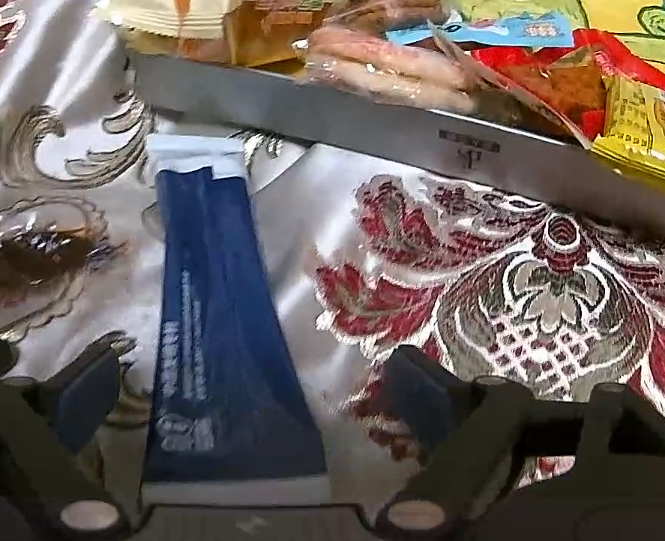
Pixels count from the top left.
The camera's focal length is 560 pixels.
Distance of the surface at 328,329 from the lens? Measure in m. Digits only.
0.184
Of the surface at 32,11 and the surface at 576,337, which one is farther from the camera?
surface at 32,11
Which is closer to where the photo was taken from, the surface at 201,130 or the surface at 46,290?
surface at 46,290
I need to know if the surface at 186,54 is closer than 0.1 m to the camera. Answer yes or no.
No
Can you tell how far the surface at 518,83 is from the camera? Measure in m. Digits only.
0.199
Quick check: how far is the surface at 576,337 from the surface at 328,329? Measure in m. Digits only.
0.084
